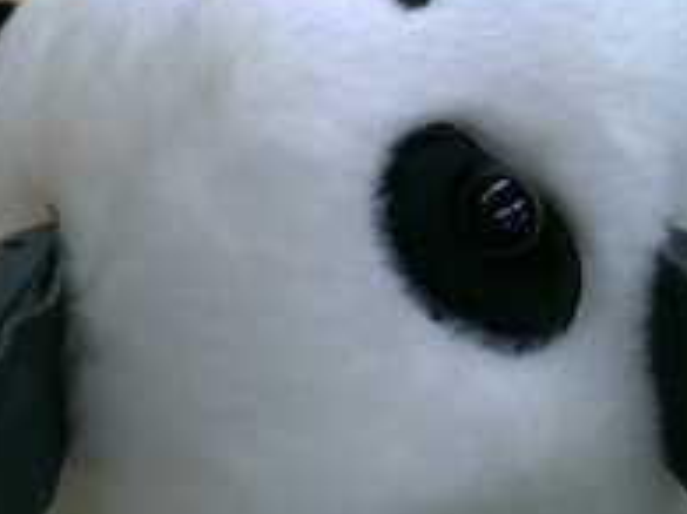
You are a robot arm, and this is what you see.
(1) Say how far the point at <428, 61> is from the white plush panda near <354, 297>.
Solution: 32 mm
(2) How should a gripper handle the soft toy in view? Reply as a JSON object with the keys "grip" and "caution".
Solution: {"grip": "gentle, even squeeze on the soft body", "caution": "avoid pulling on the hard eye"}
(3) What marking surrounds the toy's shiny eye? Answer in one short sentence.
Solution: A black oval patch of fur surrounds the eye.
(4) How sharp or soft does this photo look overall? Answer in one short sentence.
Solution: The photo looks rather soft and slightly blurry, with little fine detail.
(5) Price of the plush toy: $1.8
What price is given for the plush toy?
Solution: $1.8
